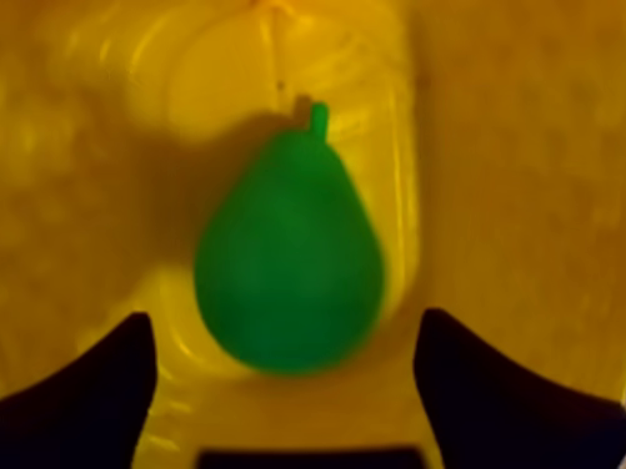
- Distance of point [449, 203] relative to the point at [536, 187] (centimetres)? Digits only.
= 5
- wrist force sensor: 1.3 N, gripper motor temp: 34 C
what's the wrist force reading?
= The wrist force sensor reads 1.3 N.
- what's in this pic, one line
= A wrist-camera view of a green pear-shaped item with a stem against a yellow background, with dark gripper fingers at the lower corners.
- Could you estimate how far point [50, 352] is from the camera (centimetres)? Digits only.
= 14
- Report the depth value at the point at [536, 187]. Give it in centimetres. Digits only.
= 16
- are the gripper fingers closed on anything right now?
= No, the fingers are open and there's a gap on both sides.
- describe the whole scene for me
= A green pear-shaped object with a short stem sits in the middle of the view, on or over a shiny yellow surface with raised rounded contours. Dark gripper fingers come in from the lower left and lower right, with another dark part at the bottom edge. The image is a bit blurry and has a strong yellow-orange tint.
